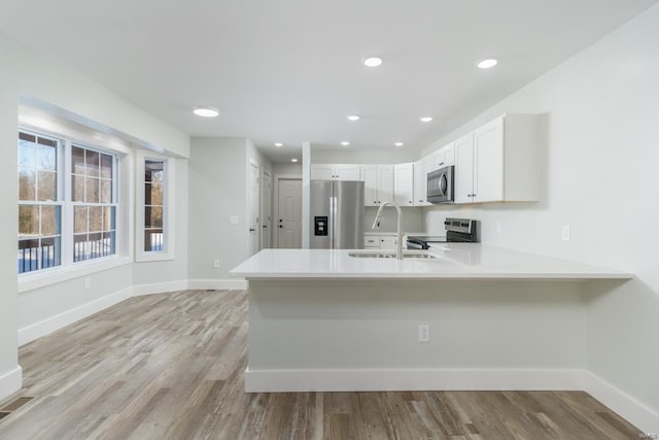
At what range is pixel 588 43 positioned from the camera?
87.3 inches

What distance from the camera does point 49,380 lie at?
2422mm

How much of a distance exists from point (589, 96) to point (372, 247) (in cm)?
367

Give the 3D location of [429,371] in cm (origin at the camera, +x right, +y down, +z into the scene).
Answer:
(67, 101, 231)

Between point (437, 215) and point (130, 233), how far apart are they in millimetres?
4416

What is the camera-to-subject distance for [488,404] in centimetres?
214

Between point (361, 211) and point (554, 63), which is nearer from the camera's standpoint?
point (554, 63)

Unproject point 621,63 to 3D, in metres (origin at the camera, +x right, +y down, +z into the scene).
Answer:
(1.72, -0.92, 2.04)

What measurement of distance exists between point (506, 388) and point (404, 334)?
2.51ft

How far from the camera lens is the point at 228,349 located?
9.78 feet

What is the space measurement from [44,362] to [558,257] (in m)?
4.01

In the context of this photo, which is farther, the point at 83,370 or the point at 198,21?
the point at 83,370

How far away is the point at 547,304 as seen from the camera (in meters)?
2.32

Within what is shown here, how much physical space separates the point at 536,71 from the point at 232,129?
352cm

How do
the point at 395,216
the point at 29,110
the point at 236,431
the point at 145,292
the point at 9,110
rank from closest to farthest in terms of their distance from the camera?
the point at 236,431 < the point at 9,110 < the point at 29,110 < the point at 145,292 < the point at 395,216

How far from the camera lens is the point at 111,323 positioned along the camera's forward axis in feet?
12.0

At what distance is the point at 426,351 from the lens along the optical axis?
2324 mm

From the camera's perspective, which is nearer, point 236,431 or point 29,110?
point 236,431

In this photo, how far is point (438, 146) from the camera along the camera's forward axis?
17.1ft

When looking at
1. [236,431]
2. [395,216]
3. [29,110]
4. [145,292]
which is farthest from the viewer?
[395,216]

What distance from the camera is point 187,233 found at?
17.1 feet

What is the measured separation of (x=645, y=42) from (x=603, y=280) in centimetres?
137

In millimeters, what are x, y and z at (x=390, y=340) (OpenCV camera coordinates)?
(411, 808, 2320)
